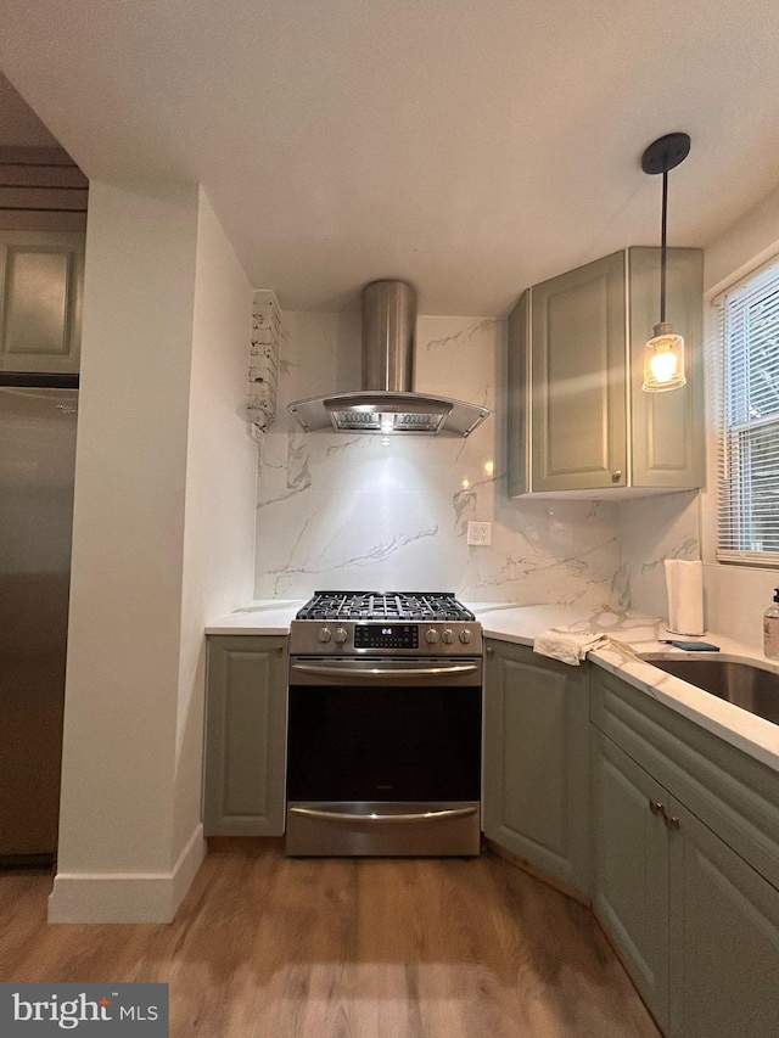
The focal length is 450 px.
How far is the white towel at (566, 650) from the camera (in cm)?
150.1
